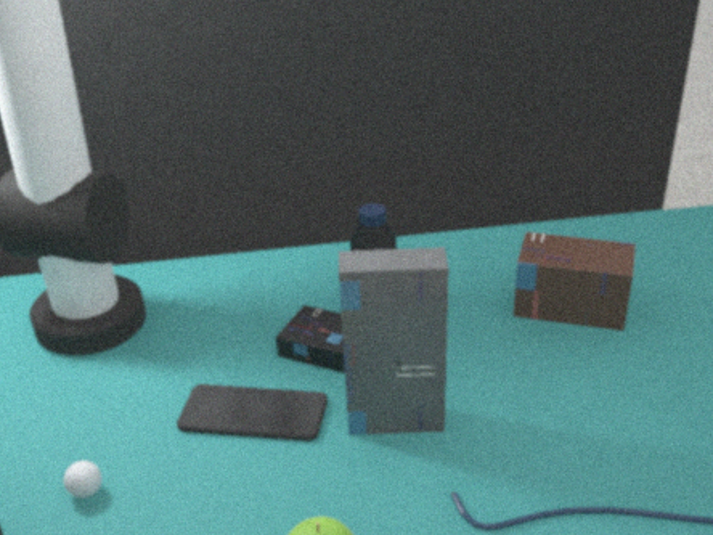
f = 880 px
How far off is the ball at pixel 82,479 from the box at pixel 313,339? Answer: About 11.2 inches, straight-line.
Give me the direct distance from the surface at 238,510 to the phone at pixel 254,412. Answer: About 4.9 inches, straight-line.
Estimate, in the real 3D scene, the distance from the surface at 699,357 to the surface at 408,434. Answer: ~13.3 inches
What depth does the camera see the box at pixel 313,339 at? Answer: Maybe 37.7 inches.
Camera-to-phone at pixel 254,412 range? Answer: 35.1 inches.
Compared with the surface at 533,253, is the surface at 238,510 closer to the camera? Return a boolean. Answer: true
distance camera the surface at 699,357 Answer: Maybe 37.4 inches.
